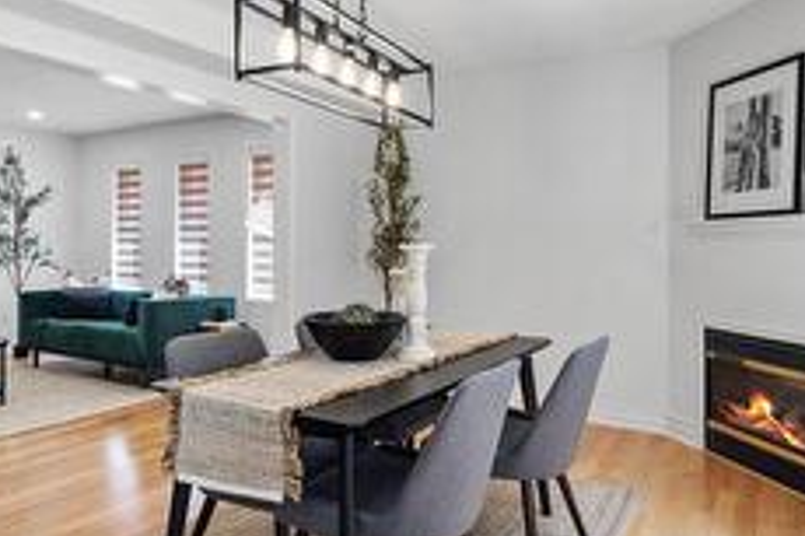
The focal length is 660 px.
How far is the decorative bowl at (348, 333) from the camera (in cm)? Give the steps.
Endpoints: (303, 324), (407, 322)
Real span ≈ 36.7 cm
Apparent span = √((407 - 303)² + (324 - 322)²) = 104 px
Depth = focal length · real span / apparent span = 660 · 36.7 / 104 = 232.9 cm
